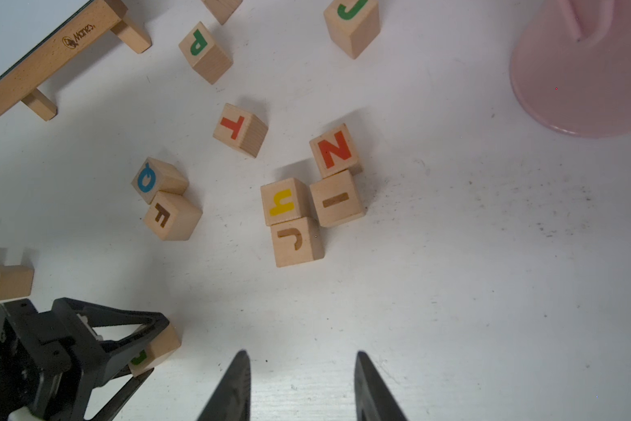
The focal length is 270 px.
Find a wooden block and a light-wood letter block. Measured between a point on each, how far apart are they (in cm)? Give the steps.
Wooden block: at (353, 21), depth ≈ 19.8 cm
Light-wood letter block: at (336, 195), depth ≈ 18.9 cm
Gap in the image plane ≈ 11.9 cm
Depth gap = 19.8 - 18.9 = 0.9 cm
Straight-line distance = √(gap in the image plane² + depth gap²) = √(11.9² + 0.9²) = 11.9 cm
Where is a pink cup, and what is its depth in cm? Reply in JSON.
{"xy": [585, 83], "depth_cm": 16.8}
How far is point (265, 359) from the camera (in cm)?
22.6
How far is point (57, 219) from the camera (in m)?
0.322
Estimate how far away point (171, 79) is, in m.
0.286
